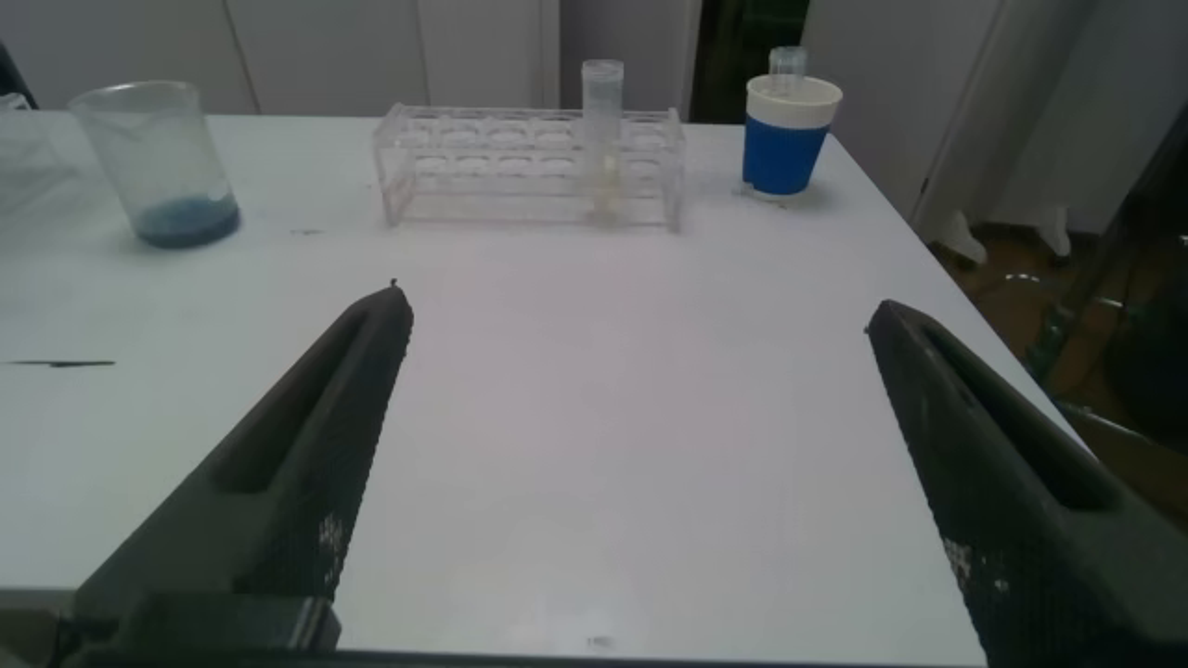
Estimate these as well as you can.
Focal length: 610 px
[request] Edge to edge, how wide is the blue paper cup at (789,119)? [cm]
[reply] I'd put it at 6.4 cm.
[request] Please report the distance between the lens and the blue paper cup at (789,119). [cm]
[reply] About 48.5 cm.
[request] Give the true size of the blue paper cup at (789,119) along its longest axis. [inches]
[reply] I make the blue paper cup at (789,119) about 3.6 in.
